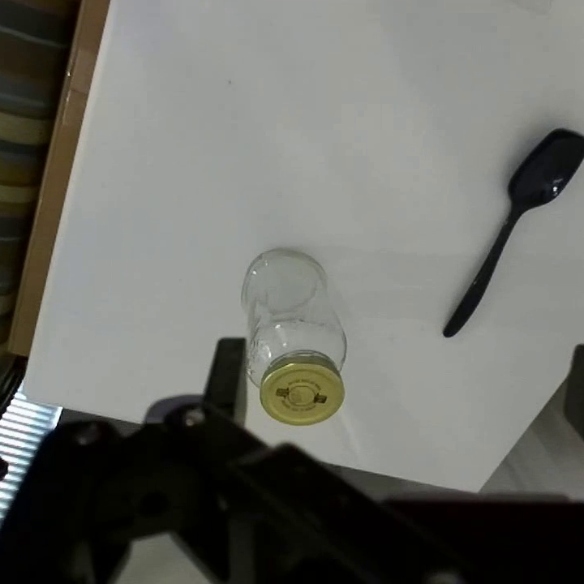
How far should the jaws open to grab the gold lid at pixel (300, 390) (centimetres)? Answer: Around 6.3 centimetres
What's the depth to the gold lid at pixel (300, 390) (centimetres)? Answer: Around 45.2 centimetres
